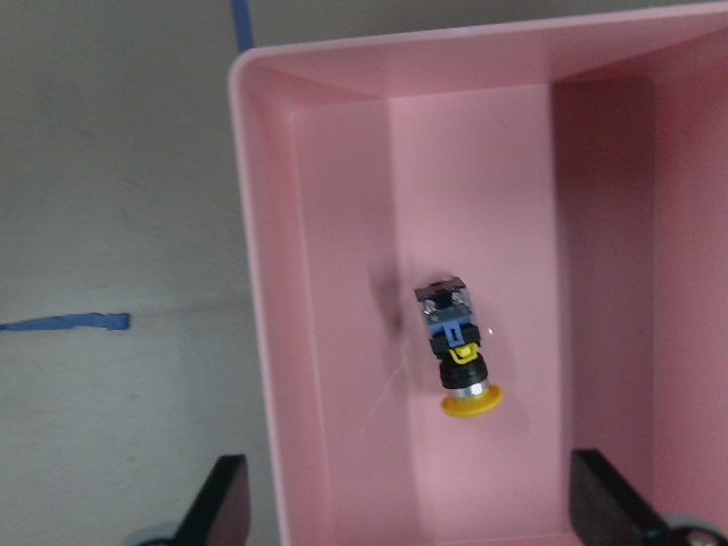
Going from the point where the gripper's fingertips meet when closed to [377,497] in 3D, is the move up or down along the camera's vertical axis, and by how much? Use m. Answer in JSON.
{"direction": "down", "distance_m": 0.095}

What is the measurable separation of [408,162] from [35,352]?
276 mm

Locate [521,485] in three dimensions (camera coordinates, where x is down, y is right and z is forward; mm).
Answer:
(143, 106, 359)

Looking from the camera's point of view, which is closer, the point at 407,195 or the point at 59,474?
the point at 407,195

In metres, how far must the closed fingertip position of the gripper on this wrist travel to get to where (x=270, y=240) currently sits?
0.139

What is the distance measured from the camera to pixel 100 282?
0.343 meters

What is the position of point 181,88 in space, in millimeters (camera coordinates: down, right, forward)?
(-115, -113, 323)

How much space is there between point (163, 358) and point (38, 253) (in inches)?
4.13

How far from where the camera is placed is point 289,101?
1.003ft

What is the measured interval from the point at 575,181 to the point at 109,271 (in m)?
0.301

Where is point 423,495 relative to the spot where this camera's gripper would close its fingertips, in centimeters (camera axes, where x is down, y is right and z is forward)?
(9.3, 2.8, 20.1)

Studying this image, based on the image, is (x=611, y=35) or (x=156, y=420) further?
(x=156, y=420)

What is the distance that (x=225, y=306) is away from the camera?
0.344m

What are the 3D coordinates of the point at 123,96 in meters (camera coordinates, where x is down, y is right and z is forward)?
(-0.110, -0.149, 0.324)

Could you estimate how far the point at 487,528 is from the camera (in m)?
0.365

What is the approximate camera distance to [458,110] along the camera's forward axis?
322 mm

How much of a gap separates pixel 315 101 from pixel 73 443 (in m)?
0.281

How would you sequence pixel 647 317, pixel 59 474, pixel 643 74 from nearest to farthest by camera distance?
1. pixel 643 74
2. pixel 647 317
3. pixel 59 474

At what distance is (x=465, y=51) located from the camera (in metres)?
0.242

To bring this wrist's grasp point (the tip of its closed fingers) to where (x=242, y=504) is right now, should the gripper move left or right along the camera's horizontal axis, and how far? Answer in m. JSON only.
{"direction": "left", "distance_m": 0.045}

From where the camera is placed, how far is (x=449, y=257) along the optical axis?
33.5cm

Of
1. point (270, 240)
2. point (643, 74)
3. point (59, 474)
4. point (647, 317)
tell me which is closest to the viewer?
point (270, 240)

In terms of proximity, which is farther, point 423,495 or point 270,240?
point 423,495

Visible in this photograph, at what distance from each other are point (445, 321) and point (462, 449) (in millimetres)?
107

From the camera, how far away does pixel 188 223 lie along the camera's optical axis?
336 mm

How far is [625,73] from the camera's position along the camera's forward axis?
307 mm
